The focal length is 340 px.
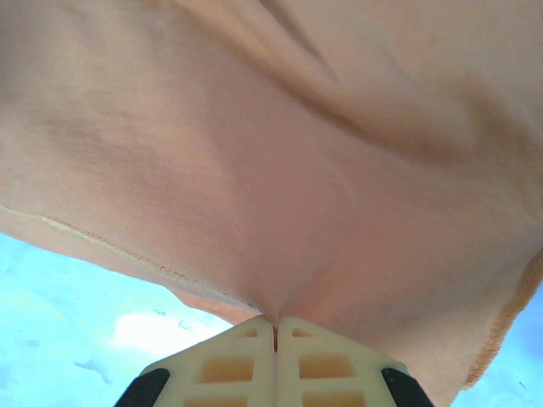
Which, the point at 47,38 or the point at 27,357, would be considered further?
the point at 27,357

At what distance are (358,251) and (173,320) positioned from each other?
0.108 m

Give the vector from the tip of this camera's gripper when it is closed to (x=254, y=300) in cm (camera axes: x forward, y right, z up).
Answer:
(6.9, -0.9, -1.0)

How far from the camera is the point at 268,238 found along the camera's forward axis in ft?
0.538

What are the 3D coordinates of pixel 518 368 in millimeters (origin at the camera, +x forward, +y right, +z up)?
(163, 122, -80)

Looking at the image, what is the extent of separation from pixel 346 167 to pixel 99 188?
12.4 cm

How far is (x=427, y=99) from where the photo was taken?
157mm

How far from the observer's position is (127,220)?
0.546 ft

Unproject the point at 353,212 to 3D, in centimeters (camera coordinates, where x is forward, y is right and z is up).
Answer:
(16.4, 4.0, -0.3)

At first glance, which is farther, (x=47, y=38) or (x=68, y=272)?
(x=68, y=272)

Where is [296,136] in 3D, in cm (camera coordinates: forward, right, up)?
(16.4, 1.2, 3.5)

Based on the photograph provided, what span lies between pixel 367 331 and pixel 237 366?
105mm

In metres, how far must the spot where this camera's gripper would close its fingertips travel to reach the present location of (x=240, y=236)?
0.076

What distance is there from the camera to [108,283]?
7.45 inches

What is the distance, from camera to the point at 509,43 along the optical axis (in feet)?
0.509

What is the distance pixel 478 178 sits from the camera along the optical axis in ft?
0.523

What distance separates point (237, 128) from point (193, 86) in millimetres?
31

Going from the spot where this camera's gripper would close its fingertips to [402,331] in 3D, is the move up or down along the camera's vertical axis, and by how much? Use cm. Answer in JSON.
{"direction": "down", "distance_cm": 2.5}

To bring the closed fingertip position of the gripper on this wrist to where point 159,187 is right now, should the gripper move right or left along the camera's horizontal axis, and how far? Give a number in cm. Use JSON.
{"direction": "left", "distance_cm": 5.7}

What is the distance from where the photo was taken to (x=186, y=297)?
0.181m

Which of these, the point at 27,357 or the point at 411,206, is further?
the point at 27,357

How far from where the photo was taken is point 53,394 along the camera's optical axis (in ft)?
0.636

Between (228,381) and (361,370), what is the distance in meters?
0.029

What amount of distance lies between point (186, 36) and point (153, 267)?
0.383 feet

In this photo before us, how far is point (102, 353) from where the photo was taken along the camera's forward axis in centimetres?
19.0
